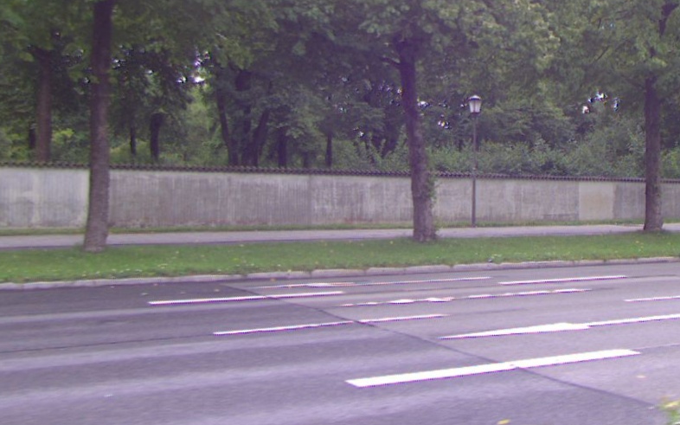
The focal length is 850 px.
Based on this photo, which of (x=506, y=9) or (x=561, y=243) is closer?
(x=506, y=9)

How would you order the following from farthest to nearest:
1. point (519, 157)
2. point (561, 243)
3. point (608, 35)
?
point (519, 157) → point (608, 35) → point (561, 243)

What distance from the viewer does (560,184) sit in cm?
3676

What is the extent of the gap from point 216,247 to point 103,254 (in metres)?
2.30

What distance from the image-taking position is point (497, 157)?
36.2 meters

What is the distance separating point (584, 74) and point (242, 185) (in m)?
12.4

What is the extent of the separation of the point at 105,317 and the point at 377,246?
929 cm

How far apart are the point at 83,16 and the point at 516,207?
861 inches

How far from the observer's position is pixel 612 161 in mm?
38361

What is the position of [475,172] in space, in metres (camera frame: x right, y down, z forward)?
(5.63, -1.58, 34.70)

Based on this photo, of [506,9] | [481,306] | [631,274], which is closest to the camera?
[481,306]

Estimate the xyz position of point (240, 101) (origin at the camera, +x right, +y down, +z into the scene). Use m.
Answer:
(-3.50, -3.85, 31.11)

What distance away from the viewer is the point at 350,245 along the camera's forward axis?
61.0ft

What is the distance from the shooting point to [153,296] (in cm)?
1194

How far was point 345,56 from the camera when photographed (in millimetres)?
18548

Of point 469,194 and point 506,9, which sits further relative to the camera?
point 469,194

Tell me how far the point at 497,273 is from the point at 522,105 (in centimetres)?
3880

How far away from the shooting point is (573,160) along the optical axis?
3839 cm

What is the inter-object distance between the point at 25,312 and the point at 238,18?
35.5 ft

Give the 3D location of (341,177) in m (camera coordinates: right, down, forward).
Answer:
(0.12, -1.25, 31.98)

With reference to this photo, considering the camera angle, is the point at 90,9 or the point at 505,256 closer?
the point at 505,256

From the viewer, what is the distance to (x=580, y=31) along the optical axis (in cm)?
2300

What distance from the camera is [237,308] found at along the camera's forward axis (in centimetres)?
1060
